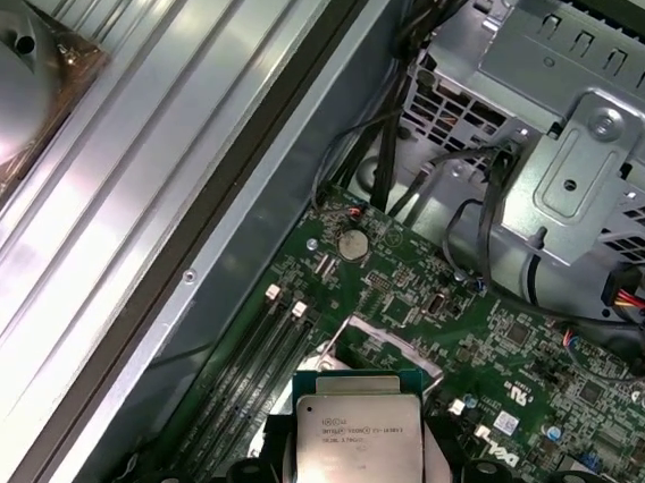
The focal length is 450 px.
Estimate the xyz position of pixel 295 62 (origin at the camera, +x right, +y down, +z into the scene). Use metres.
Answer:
(-0.010, -0.065, 0.164)

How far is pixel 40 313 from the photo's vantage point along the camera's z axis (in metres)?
0.339

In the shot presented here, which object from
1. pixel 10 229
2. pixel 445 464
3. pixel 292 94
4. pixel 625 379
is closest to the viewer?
pixel 445 464

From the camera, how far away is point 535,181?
22.2 centimetres

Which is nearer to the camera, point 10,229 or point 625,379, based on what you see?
point 625,379

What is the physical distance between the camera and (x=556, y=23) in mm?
230

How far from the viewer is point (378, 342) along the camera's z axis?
297mm

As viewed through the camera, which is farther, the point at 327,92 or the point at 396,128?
the point at 396,128

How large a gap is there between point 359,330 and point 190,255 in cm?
16.6

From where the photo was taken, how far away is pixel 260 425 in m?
0.293

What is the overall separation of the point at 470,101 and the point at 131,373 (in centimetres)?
20.9

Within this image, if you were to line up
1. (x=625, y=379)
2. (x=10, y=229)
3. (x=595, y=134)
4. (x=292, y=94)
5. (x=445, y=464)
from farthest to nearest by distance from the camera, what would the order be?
1. (x=10, y=229)
2. (x=625, y=379)
3. (x=595, y=134)
4. (x=292, y=94)
5. (x=445, y=464)

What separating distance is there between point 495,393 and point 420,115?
18.8cm

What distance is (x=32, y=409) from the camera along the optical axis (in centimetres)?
33.1

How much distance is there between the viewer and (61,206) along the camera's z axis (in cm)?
34.7

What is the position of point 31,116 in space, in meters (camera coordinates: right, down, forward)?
(-0.215, -0.093, 0.330)

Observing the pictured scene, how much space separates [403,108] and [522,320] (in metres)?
0.161

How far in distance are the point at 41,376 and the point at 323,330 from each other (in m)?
0.218

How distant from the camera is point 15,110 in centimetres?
31.8

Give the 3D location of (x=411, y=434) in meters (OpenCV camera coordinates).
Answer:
(0.028, 0.062, 0.142)

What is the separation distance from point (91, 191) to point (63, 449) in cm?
24.3

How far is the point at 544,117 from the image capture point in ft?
0.747

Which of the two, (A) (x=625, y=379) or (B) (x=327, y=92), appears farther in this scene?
(A) (x=625, y=379)
